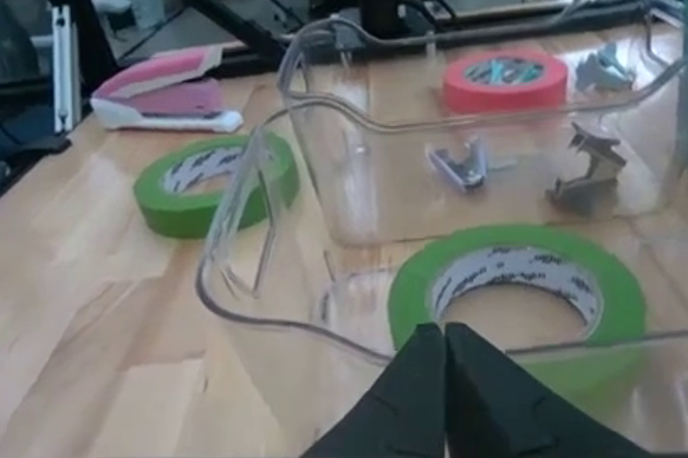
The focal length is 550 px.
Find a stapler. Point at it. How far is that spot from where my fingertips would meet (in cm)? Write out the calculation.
Where the fingertips would meet: at (448, 346), depth: about 10.9 cm
Stapler: at (160, 96), depth: about 54.2 cm
Ahead = object depth - fingertip depth = 54.2 - 10.9 = 43.3 cm
Right of the fingertips: about -24.5 cm
Down from the fingertips: about -17.6 cm
Straight-line distance = sqrt(ahead^2 + right^2 + down^2) = sqrt(43.3^2 + (-24.5)^2 + (-17.6)^2) = 52.8 cm
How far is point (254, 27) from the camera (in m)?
0.665
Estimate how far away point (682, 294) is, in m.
0.291
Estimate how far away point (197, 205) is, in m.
0.377
